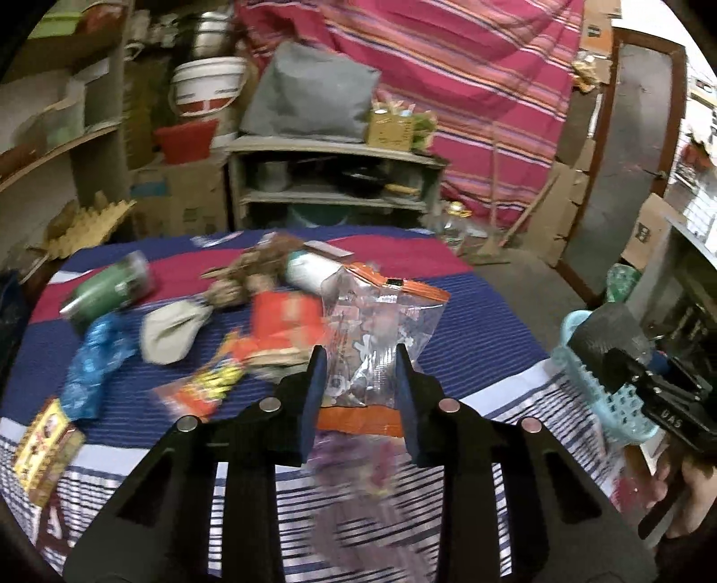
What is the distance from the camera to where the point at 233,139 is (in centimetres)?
90.0

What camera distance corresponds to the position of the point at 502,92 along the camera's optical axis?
1.054 metres

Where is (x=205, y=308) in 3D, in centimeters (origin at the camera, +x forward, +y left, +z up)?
(25.3, 15.7, -2.3)

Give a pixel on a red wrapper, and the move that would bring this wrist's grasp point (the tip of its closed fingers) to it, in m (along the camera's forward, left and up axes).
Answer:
[287,319], offset (0.101, 0.061, 0.006)

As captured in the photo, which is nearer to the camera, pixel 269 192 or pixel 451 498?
pixel 451 498

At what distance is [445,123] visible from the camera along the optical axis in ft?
3.830

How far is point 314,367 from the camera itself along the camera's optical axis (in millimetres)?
98

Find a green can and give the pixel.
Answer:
[112,292]

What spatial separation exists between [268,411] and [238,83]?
116.0 centimetres

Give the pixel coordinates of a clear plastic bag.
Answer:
[381,323]

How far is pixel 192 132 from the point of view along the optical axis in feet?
2.136

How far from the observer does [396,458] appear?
180mm

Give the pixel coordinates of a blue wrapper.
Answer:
(97, 354)

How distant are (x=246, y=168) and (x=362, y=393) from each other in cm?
99.1

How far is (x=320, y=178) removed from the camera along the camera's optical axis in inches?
42.51

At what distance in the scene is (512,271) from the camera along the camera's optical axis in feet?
4.758

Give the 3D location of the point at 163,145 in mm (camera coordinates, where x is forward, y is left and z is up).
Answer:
(639, 623, 449)

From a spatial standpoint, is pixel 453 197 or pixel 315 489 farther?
pixel 453 197

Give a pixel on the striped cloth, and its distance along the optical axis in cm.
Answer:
(484, 314), 32.3 cm

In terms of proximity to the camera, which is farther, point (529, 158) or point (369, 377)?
point (529, 158)

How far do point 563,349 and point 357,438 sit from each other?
287mm

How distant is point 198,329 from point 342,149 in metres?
0.748
